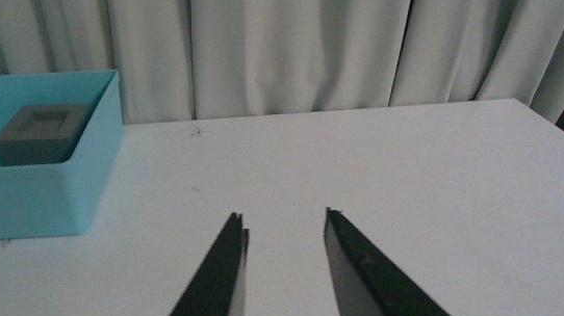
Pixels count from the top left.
If the two vertical halves of the frame changed places, would the blue box near 37,200 be found to the left of the centre line? -> no
Which side edge of the image, left or right, would the blue box near 37,200 reach if pushed sideways along the longest route out? -> right
